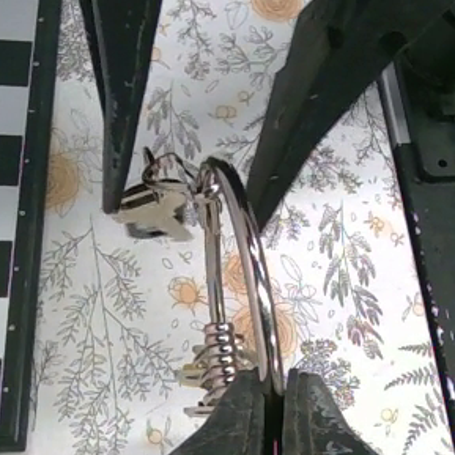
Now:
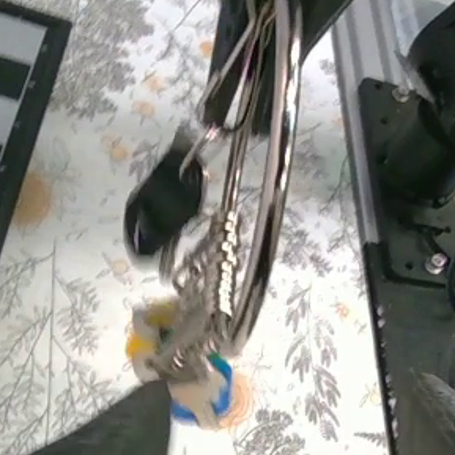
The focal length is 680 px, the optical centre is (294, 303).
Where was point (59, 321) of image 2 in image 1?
[108, 293]
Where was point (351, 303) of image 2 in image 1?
[386, 214]
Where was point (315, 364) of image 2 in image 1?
[354, 285]
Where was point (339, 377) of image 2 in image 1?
[379, 294]
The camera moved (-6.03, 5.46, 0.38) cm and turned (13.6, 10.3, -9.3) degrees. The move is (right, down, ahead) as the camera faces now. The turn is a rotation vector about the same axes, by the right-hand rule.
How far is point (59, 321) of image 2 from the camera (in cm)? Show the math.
Match in image 1: (108, 293)
Lens distortion: small
Without the rotation = (108, 293) rotated by (-13.6, -10.3, 9.3) degrees = (-46, 418)
Disparity in x = -46 - 59 = -105 px
Pixels from centre = -46 - 294 = -340 px
Depth = (focal length * move right - pixels from centre * move ahead) / disparity = (680 * (-6.03) - (-340) * 0.38) / (-105) = (-4100.4 - (-129.2)) / (-105) = -3971.2 / (-105) = 37.8 cm
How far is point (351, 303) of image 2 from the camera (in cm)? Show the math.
Match in image 1: (386, 214)
Lens distortion: small
Without the rotation = (386, 214) rotated by (-13.6, -10.3, 9.3) degrees = (263, 382)
Disparity in x = 263 - 351 = -88 px
Pixels from centre = 263 - 294 = -31 px
Depth = (focal length * move right - pixels from centre * move ahead) / disparity = (680 * (-6.03) - (-31) * 0.38) / (-88) = (-4100.4 - (-11.78)) / (-88) = -4088.62 / (-88) = 46.5 cm
